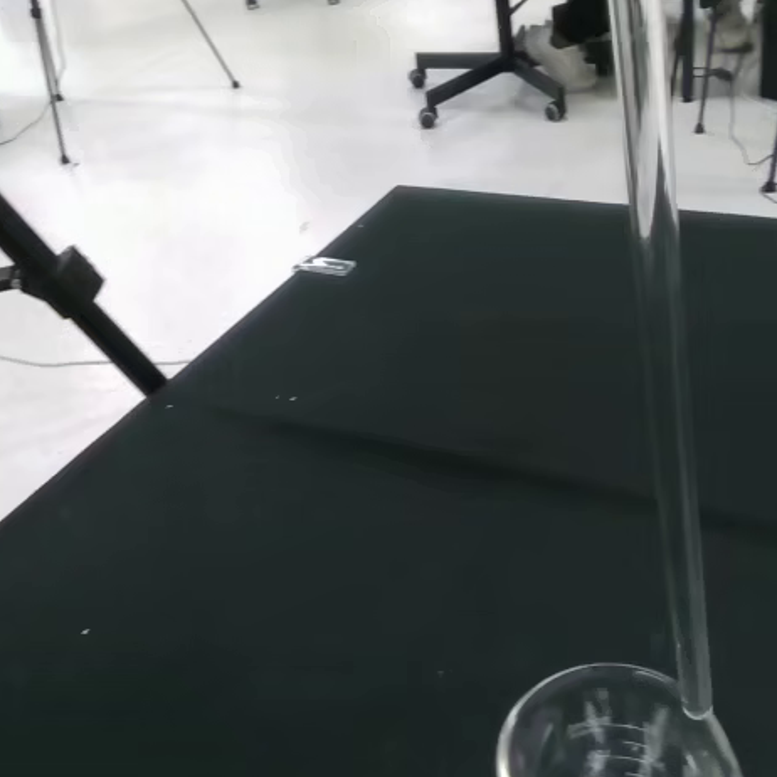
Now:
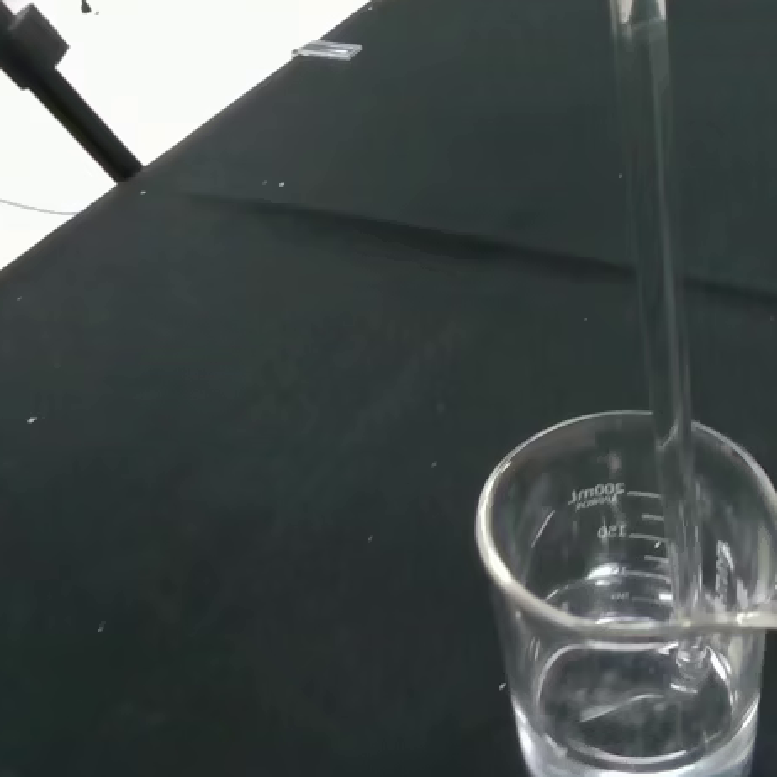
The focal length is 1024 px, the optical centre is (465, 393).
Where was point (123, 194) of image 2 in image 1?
[152, 409]
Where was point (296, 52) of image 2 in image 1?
[298, 267]
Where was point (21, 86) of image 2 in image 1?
[62, 316]
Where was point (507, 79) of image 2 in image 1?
[486, 299]
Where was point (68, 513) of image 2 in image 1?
[122, 723]
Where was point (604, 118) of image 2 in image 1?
[573, 338]
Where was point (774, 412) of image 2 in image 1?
[728, 622]
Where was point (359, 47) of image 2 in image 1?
[353, 264]
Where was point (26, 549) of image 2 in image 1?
[87, 758]
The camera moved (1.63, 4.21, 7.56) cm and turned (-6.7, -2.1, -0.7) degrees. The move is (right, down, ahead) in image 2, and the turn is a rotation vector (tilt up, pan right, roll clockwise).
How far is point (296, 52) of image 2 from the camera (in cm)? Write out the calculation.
Same point in image 1: (298, 267)
Lens distortion: small
Without the rotation = (298, 267) rotated by (6.7, 2.1, 0.7) degrees = (335, 142)
Shift in y = 142 - 52 = 90 px
Pixels from centre = 142 - 393 = -251 px
Depth = (focal length * move down - pixels from centre * move ahead) / shift = (1024 * 4.21 - (-251) * 7.56) / 90 = (4311.04 - (-1897.56)) / 90 = 6208.6 / 90 = 69.0 cm
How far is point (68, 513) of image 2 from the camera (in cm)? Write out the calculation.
Same point in image 1: (122, 723)
Lens distortion: small
Without the rotation = (122, 723) rotated by (6.7, 2.1, 0.7) degrees = (170, 588)
Shift in x = 170 - 68 = 102 px
Pixels from centre = 170 - 465 = -295 px
Depth = (focal length * move right - pixels from centre * move ahead) / shift = (1024 * 1.63 - (-295) * 7.56) / 102 = (1669.12 - (-2230.2)) / 102 = 3899.32 / 102 = 38.2 cm
